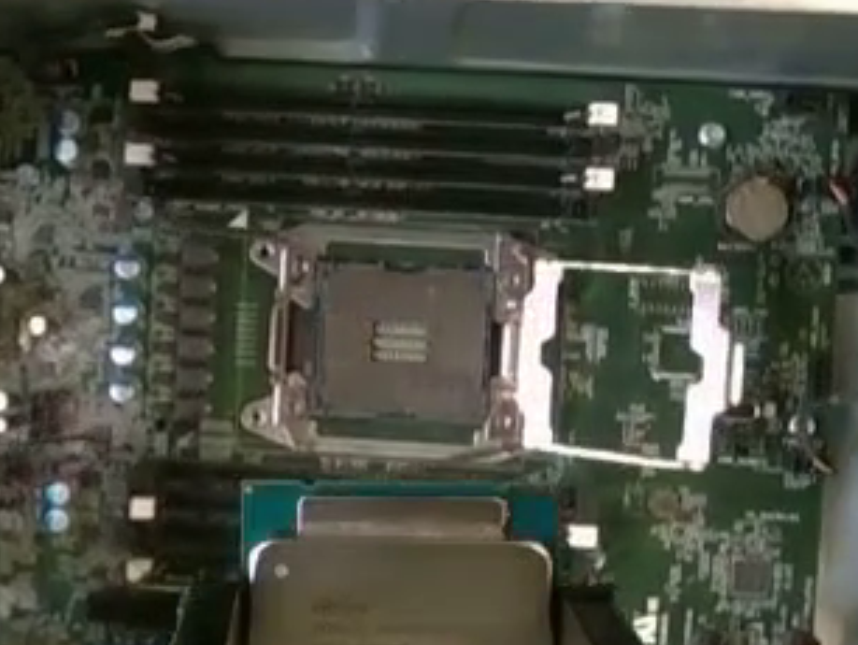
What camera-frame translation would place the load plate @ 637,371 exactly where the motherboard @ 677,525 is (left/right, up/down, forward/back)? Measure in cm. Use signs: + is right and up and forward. +1.4, -5.2, +0.2
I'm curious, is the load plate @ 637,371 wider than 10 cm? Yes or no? no
